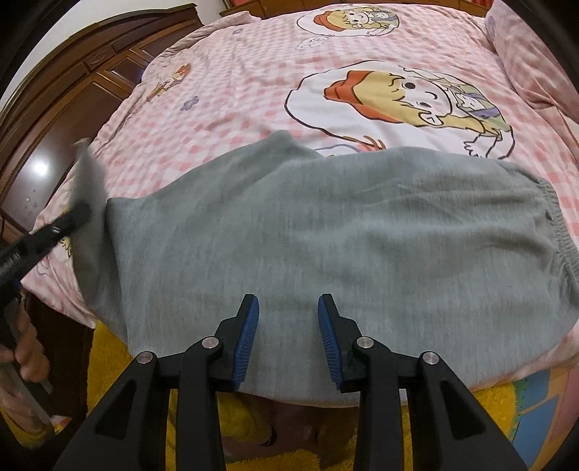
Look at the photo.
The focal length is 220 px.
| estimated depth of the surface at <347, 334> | 3.4 inches |
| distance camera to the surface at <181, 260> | 7.2 inches |
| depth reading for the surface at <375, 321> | 4.9 inches |
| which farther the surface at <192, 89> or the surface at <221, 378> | the surface at <192, 89> |
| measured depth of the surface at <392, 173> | 5.8 inches |
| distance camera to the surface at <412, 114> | 8.0 inches |
